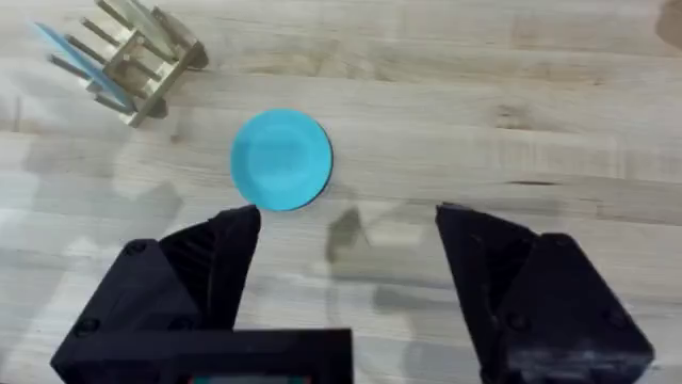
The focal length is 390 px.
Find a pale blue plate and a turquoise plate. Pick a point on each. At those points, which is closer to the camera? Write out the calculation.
Pale blue plate: pixel (71, 53), depth ≈ 34.4 cm
Turquoise plate: pixel (282, 159), depth ≈ 43.6 cm
Compare the depths: 34.4 < 43.6
Answer: pale blue plate
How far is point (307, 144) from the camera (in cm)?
43.4
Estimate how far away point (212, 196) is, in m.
0.442
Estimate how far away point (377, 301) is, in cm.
41.8
